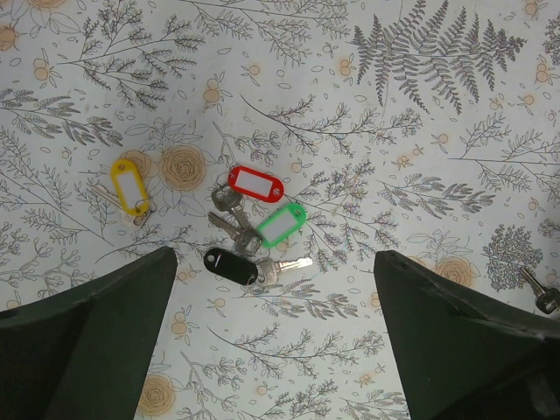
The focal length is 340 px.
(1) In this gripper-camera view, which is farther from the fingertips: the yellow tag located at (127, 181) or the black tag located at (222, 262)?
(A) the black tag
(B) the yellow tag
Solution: B
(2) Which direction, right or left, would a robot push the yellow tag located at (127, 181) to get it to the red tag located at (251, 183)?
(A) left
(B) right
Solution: B
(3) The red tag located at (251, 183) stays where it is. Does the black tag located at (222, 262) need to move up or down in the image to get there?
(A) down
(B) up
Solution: B
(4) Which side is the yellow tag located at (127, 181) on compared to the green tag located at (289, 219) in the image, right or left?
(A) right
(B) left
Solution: B
